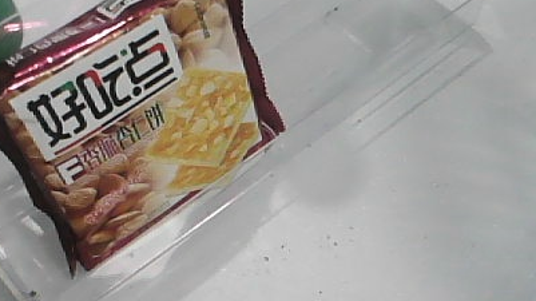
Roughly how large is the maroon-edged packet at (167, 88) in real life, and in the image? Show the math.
Actual size ≈ 13.3 cm
Edges: (22, 180), (246, 38)
Size in pixels = √((246 - 22)² + (180 - 38)²) = 265 px
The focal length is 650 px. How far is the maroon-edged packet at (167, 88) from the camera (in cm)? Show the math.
Depth = focal length × actual size / size in pixels = 650 × 13.3 / 265 = 32.6 cm
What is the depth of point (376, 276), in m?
0.368
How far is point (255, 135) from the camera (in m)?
0.380
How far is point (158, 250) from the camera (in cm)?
38.0
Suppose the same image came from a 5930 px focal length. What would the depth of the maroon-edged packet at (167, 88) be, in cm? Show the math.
Depth = focal length × actual size / size in pixels = 5930 × 13.3 / 265 = 297.6 cm
